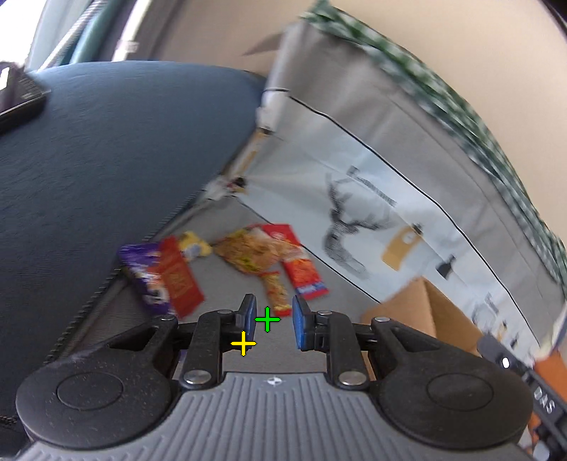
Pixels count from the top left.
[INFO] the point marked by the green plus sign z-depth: 31.5 centimetres
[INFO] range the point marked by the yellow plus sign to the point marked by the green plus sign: 22.7 centimetres
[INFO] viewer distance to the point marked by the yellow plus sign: 9.6 centimetres
